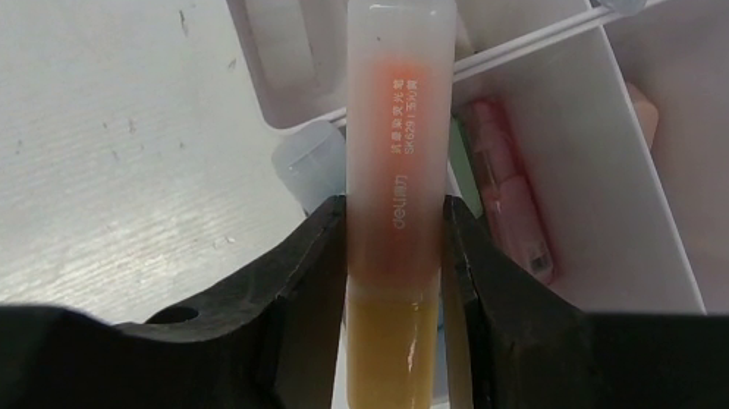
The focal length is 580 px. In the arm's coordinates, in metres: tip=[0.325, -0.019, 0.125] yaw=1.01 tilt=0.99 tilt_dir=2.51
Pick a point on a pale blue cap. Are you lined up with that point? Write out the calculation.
Pale blue cap: pixel (308, 164)
Going straight down, the gripper lands at: (393, 211)
Offset right in the image ≈ -0.024 m
Offset up in the image ≈ 0.014 m
Image right, in the arm's axes = (cos(yaw), sin(yaw)) = (cos(1.01), sin(1.01)) = (0.532, 0.847)
Image up, in the arm's axes = (-sin(yaw), cos(yaw)) = (-0.847, 0.532)
Move = offset right * image right + offset up * image up = -0.024 * (0.532, 0.847) + 0.014 * (-0.847, 0.532) = (-0.025, -0.013) m
New position = tip + move = (0.325, -0.019) + (-0.025, -0.013) = (0.300, -0.032) m
Length of the move = sqrt((-0.025)^2 + (-0.013)^2) = 0.028 m
Lined up (within 0.02 m)? 0.028 >= 0.02, so no
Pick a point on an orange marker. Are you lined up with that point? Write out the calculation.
Orange marker: pixel (399, 172)
Going straight down, the gripper lands at: (393, 211)
Offset right in the image ≈ 0.000 m
Offset up in the image ≈ 0.009 m
Image right, in the arm's axes = (cos(yaw), sin(yaw)) = (cos(1.01), sin(1.01)) = (0.532, 0.847)
Image up, in the arm's axes = (-sin(yaw), cos(yaw)) = (-0.847, 0.532)
Move = offset right * image right + offset up * image up = 0.000 * (0.532, 0.847) + 0.009 * (-0.847, 0.532) = (-0.008, 0.005) m
New position = tip + move = (0.325, -0.019) + (-0.008, 0.005) = (0.317, -0.014) m
Length of the move = sqrt((-0.008)^2 + 0.005^2) = 0.009 m
Lined up (within 0.02 m)? 0.009 < 0.02, so yes
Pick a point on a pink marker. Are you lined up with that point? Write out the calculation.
Pink marker: pixel (509, 188)
Going straight down, the gripper lands at: (393, 211)
Offset right in the image ≈ 0.056 m
Offset up in the image ≈ 0.009 m
Image right, in the arm's axes = (cos(yaw), sin(yaw)) = (cos(1.01), sin(1.01)) = (0.532, 0.847)
Image up, in the arm's axes = (-sin(yaw), cos(yaw)) = (-0.847, 0.532)
Move = offset right * image right + offset up * image up = 0.056 * (0.532, 0.847) + 0.009 * (-0.847, 0.532) = (0.022, 0.052) m
New position = tip + move = (0.325, -0.019) + (0.022, 0.052) = (0.347, 0.033) m
Length of the move = sqrt(0.022^2 + 0.052^2) = 0.056 m
Lined up (within 0.02 m)? 0.056 >= 0.02, so no
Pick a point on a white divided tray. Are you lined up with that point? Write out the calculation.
White divided tray: pixel (668, 232)
Going straight down, the gripper lands at: (393, 211)
Offset right in the image ≈ 0.076 m
Offset up in the image ≈ -0.006 m
Image right, in the arm's axes = (cos(yaw), sin(yaw)) = (cos(1.01), sin(1.01)) = (0.532, 0.847)
Image up, in the arm's axes = (-sin(yaw), cos(yaw)) = (-0.847, 0.532)
Move = offset right * image right + offset up * image up = 0.076 * (0.532, 0.847) + (-0.006) * (-0.847, 0.532) = (0.046, 0.061) m
New position = tip + move = (0.325, -0.019) + (0.046, 0.061) = (0.371, 0.042) m
Length of the move = sqrt(0.046^2 + 0.061^2) = 0.076 m
Lined up (within 0.02 m)? 0.076 >= 0.02, so no
